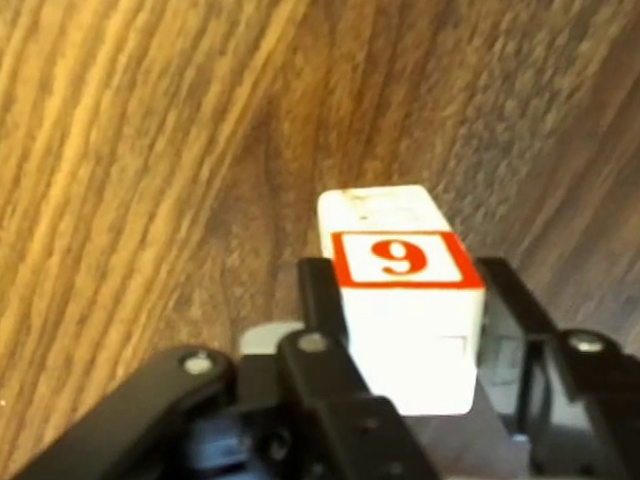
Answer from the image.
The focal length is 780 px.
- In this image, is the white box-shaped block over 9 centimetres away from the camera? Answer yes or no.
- yes
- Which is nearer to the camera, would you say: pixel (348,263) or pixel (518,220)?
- pixel (348,263)
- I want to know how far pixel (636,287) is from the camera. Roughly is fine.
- 23 centimetres
